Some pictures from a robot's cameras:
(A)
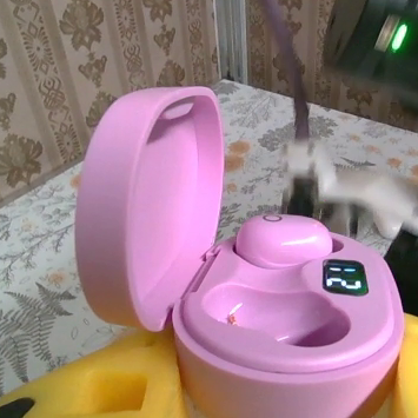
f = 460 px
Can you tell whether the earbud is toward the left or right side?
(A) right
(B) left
(A) right
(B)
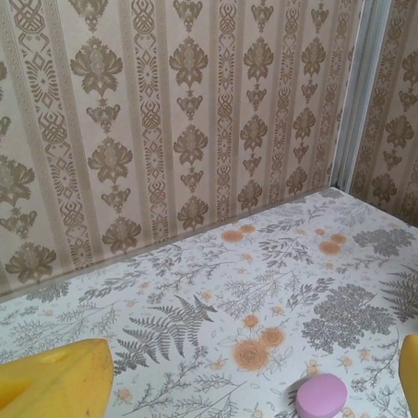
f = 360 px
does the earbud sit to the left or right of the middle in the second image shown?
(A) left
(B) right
(B) right
